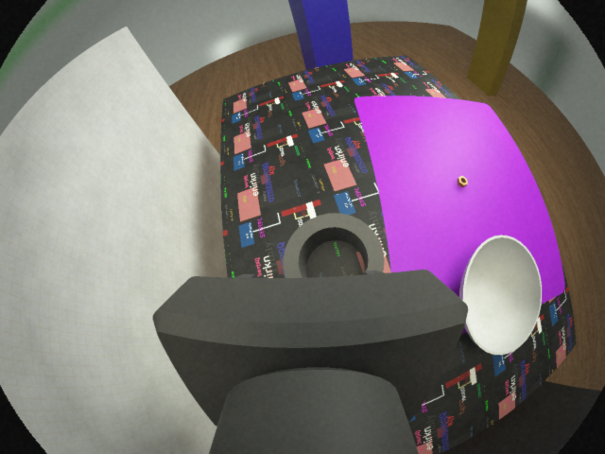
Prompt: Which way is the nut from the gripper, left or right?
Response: right

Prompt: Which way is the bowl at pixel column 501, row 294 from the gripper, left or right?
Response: right

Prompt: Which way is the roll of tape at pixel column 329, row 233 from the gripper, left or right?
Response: right

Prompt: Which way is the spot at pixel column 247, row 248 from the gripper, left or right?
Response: left

